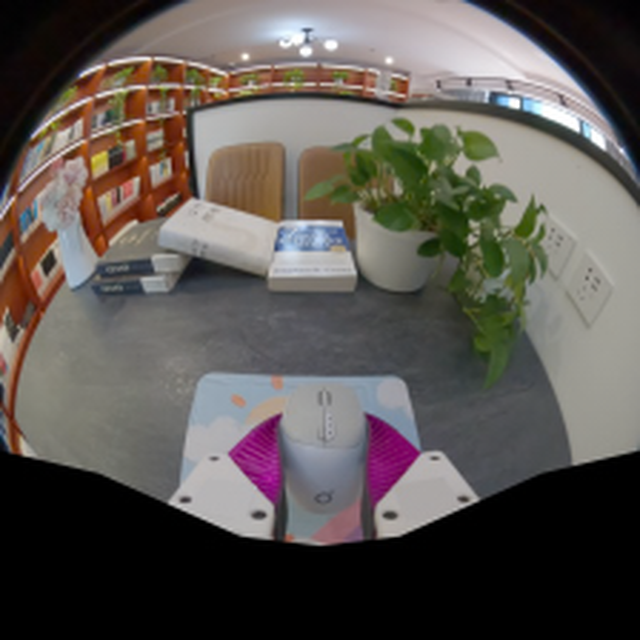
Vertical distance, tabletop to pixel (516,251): 18 centimeters
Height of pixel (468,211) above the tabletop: 18 centimeters
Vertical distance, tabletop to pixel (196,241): 8 centimeters
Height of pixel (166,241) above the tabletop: 9 centimeters
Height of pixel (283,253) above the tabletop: 3 centimeters
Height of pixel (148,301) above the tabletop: 0 centimeters
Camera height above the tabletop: 26 centimeters
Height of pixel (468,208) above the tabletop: 19 centimeters
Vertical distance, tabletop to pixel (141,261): 6 centimeters
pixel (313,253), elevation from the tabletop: 3 centimeters
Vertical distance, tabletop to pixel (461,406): 0 centimeters
